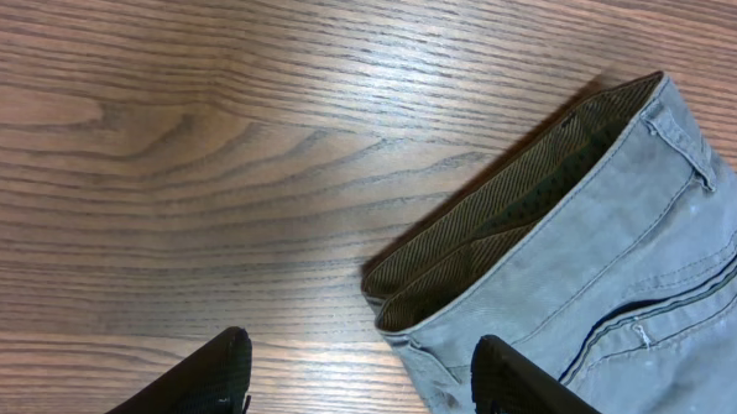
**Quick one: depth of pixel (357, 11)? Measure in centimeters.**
18.5 centimeters

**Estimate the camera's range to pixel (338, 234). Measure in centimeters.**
21.4 centimeters

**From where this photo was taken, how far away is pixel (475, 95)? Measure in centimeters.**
20.4 centimeters

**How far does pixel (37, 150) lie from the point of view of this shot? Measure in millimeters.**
181 millimeters

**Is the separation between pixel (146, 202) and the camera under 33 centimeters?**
Yes

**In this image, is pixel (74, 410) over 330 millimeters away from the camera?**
No

